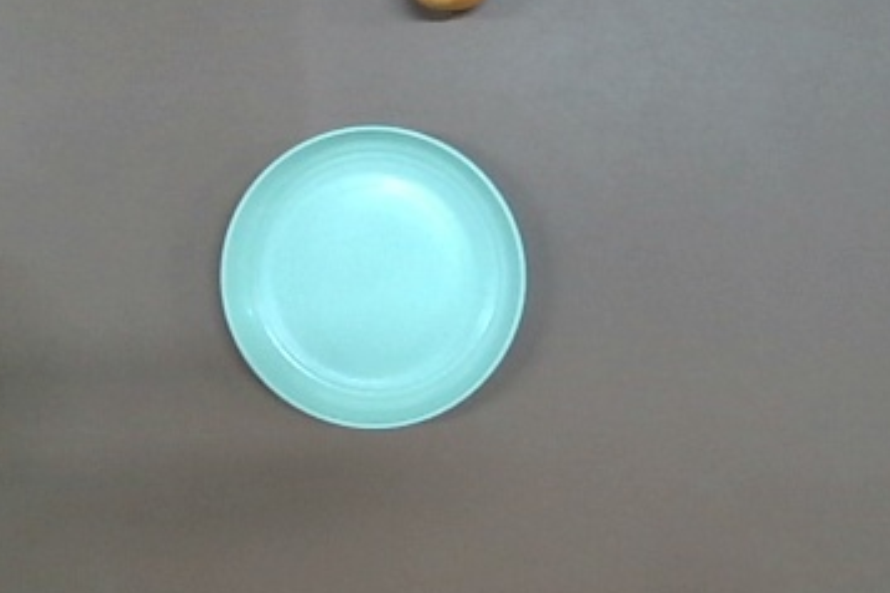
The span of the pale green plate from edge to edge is 197 mm.
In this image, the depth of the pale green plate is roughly 643 mm.
